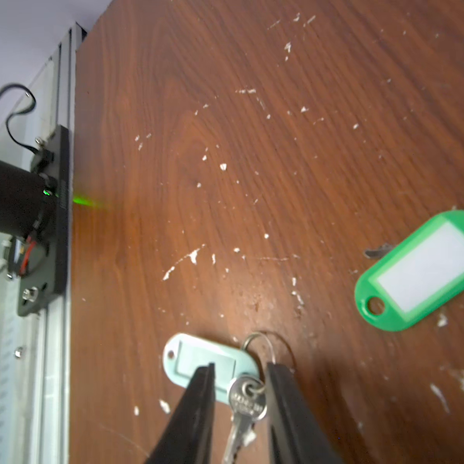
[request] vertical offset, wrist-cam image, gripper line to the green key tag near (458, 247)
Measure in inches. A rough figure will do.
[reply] It's 2 inches up.
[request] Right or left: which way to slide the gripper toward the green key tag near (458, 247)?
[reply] Hmm, right.
